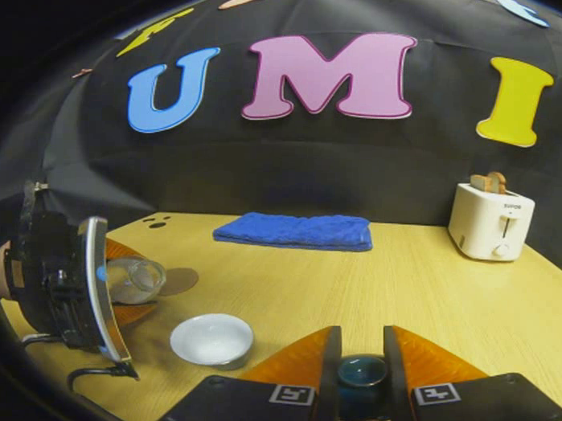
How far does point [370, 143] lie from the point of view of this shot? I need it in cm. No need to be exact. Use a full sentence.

From the lens, point [370, 143] is about 56 cm away.

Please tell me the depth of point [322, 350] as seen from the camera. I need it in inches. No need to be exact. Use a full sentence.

Along the camera's viewing axis, point [322, 350] is 4 in out.

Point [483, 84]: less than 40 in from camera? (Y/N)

Y

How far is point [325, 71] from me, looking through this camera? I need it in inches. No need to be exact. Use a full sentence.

Point [325, 71] has a depth from the camera of 21 in.

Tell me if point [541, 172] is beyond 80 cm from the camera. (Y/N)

N

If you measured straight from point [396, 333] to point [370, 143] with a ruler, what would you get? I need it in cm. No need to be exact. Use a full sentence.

The segment joining point [396, 333] and point [370, 143] has a length of 53 cm.

